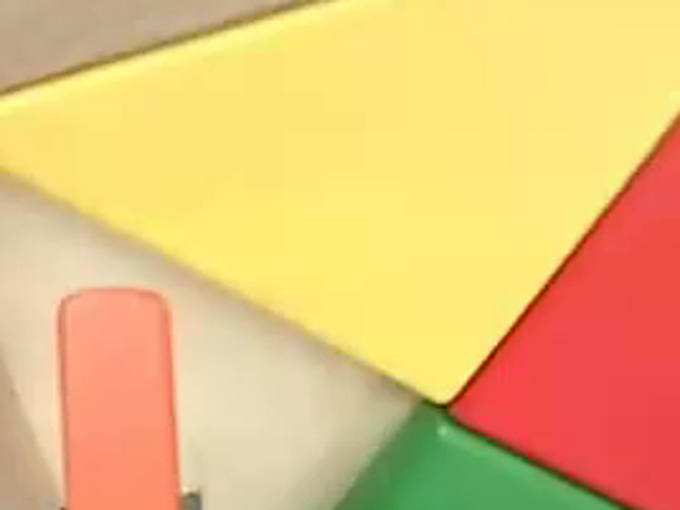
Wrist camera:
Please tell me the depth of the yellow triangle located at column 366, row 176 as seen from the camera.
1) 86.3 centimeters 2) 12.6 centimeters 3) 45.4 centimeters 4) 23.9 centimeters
2
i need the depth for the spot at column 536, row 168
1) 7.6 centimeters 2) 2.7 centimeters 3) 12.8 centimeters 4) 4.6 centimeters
3
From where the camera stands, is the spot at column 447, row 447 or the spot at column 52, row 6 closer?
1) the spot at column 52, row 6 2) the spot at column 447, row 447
1
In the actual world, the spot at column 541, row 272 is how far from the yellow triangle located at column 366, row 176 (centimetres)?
2.3 centimeters.
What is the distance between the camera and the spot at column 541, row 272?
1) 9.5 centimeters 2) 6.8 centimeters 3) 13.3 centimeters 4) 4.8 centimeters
3
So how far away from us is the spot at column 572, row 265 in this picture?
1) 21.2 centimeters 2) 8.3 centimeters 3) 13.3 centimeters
3
